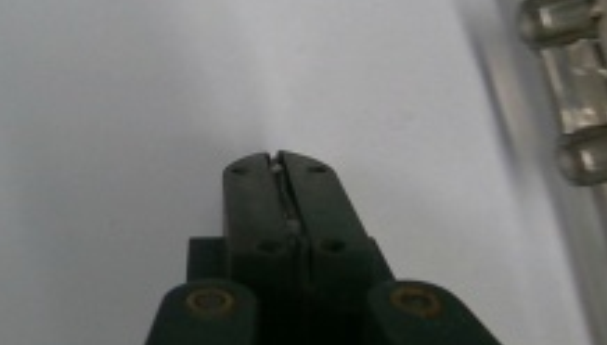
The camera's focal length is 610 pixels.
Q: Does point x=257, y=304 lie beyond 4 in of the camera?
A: No
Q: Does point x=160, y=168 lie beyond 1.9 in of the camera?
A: Yes
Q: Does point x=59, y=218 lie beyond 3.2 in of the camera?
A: Yes
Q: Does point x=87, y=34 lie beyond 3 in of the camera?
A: Yes
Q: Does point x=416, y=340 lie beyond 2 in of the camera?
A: Yes
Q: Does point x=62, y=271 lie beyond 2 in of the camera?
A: Yes
